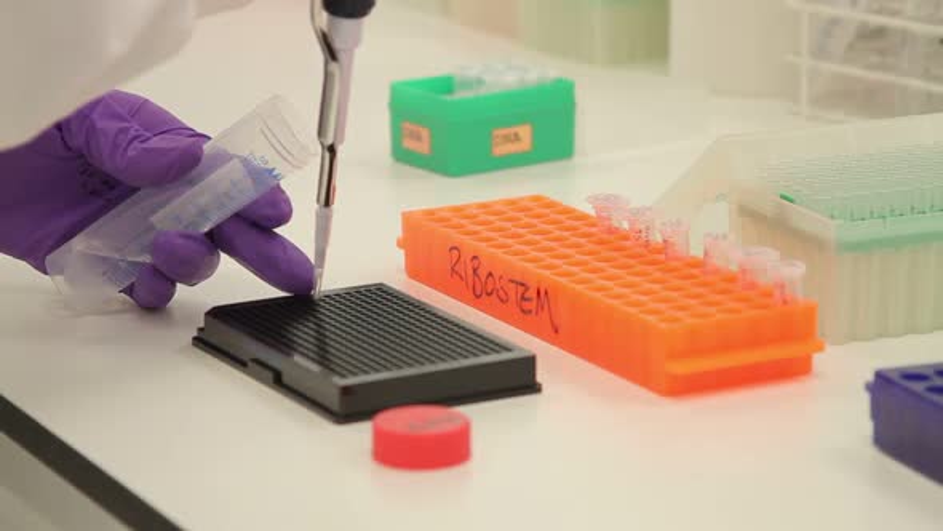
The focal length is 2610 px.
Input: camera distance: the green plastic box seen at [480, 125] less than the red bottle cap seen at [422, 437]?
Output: No.
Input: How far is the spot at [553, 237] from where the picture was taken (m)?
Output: 1.070 m.
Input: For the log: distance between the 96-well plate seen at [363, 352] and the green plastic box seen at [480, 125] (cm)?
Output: 35.8 cm.
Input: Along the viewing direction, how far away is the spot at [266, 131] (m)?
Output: 1.058 m.
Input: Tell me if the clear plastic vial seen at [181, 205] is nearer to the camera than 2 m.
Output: Yes.
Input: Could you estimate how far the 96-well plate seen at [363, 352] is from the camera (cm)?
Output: 96.3 cm.
